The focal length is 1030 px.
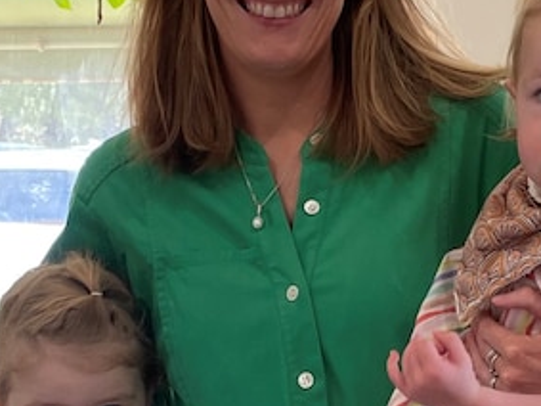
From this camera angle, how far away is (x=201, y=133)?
1.15 metres

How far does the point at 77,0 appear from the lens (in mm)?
3702

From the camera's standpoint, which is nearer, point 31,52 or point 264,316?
point 264,316

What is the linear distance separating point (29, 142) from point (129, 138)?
2670mm

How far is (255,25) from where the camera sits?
3.53 feet

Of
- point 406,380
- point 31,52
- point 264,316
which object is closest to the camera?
point 406,380

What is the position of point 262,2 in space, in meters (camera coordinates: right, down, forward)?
(-0.01, -0.21, 1.07)

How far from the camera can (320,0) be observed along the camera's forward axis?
1.08m

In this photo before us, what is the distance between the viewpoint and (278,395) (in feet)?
3.60

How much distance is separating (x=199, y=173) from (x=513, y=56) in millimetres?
372

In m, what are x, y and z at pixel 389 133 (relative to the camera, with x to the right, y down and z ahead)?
(0.13, -0.08, 1.11)

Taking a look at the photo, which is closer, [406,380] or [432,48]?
[406,380]

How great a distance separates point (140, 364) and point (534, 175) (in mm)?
504

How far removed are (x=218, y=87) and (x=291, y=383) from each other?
1.12ft

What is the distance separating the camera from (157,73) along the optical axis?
119 centimetres

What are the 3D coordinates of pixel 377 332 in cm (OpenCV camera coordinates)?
(11, 14, 109)

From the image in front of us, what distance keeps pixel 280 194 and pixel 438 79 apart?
219 millimetres

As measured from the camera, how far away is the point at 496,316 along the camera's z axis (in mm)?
1006

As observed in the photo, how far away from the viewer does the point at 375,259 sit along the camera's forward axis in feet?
3.59

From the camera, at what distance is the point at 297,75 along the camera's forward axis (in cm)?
118

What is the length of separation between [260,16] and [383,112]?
17cm

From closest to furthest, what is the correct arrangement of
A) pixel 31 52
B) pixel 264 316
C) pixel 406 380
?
pixel 406 380, pixel 264 316, pixel 31 52

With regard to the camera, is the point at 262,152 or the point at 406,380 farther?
the point at 262,152
